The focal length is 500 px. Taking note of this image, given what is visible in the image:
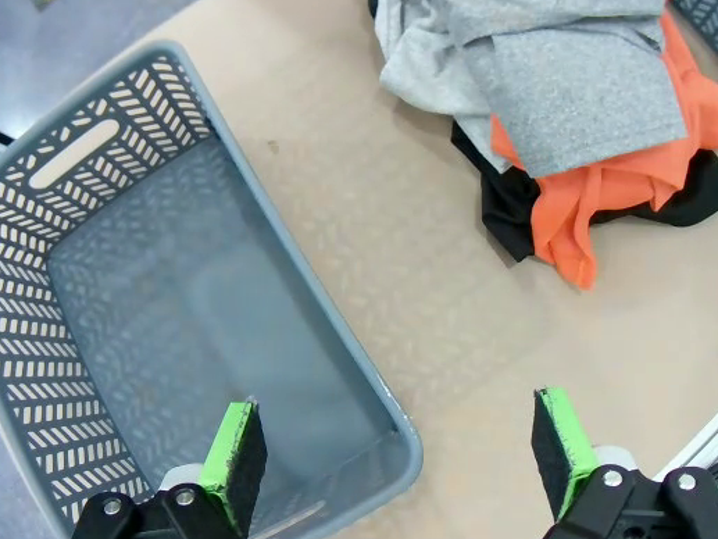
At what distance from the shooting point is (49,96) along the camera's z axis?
1.45 meters

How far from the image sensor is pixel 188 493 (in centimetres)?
9.5

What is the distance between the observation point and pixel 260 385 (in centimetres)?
36.6

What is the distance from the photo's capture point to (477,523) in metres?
0.34

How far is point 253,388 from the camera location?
1.200 feet

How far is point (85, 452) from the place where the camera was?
0.31m

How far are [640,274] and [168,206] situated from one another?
0.39 metres

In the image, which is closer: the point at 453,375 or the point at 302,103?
the point at 453,375

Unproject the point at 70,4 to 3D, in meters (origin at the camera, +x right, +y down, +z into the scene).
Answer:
(-1.121, -0.998, 1.519)

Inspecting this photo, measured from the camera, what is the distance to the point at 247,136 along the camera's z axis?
0.41 m

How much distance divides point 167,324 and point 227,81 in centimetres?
21.6

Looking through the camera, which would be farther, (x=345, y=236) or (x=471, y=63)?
(x=345, y=236)

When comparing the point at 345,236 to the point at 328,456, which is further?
the point at 345,236

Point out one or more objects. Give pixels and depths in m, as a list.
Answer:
- orange-red shirt (629, 168): 0.305 m
- plain black garment (504, 210): 0.360 m

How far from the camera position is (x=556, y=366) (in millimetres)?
358

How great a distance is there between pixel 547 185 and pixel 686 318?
174 millimetres

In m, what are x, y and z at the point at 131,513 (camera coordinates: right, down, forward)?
(-0.047, 0.050, 0.088)

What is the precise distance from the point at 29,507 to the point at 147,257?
141.9 centimetres
